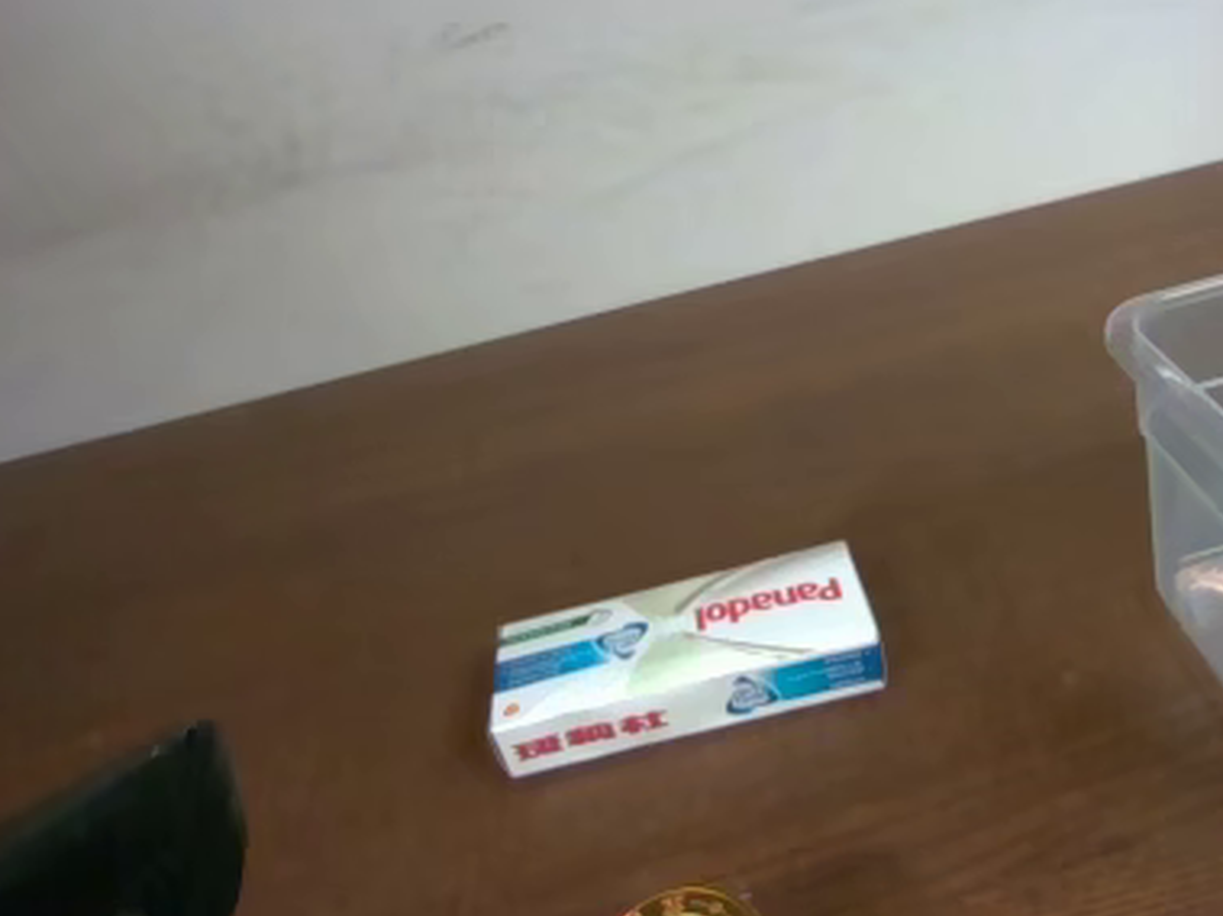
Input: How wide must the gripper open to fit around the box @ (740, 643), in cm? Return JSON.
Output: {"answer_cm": 4.8}
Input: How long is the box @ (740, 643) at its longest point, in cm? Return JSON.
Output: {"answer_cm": 12.2}
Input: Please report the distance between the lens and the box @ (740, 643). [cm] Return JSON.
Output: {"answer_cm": 32.6}
